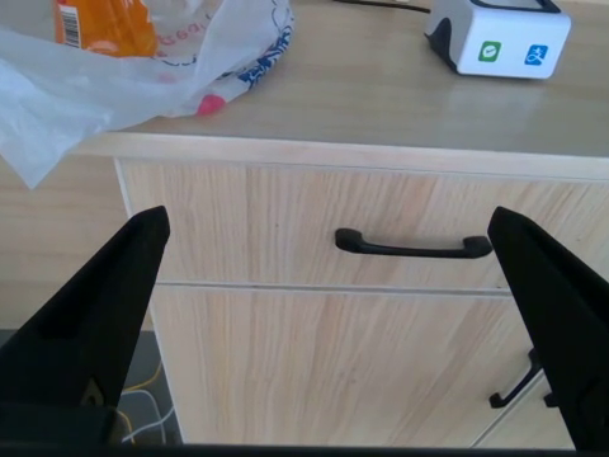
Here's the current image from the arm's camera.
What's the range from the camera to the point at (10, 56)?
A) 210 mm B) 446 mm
A)
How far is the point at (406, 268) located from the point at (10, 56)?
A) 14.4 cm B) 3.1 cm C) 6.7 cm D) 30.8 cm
D)
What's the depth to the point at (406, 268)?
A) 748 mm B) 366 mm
B)
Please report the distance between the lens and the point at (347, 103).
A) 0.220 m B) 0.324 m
B)
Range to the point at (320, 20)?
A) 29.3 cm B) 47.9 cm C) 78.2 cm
B)
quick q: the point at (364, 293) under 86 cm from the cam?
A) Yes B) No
A)
